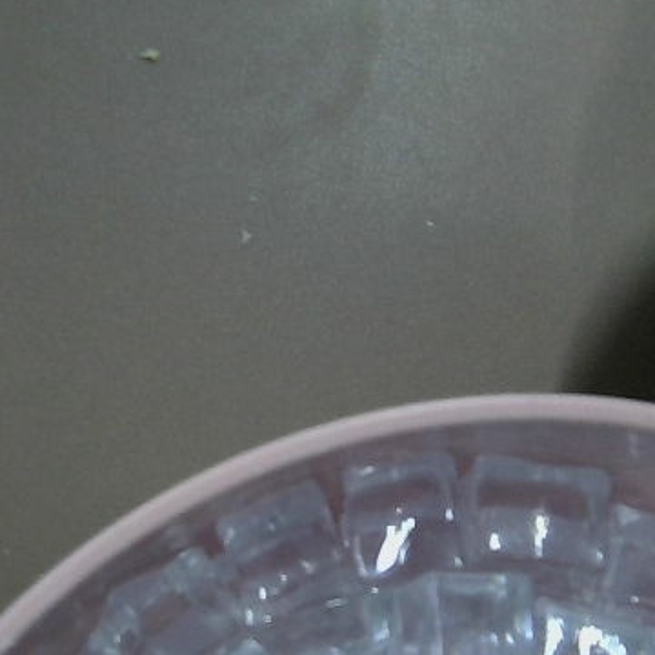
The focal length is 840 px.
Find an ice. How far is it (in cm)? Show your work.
Location: (399, 532)
Opposite edges: (342, 526), (451, 509)
Span in the image = sqrt((451 - 342)^2 + (526 - 509)^2) = 110 px
True span: about 2.0 cm
Depth = focal length * true span / span in the image = 840 * 2.0 / 110 = 15.3 cm
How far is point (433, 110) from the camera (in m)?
0.213
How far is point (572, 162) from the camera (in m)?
0.215
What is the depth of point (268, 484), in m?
0.149
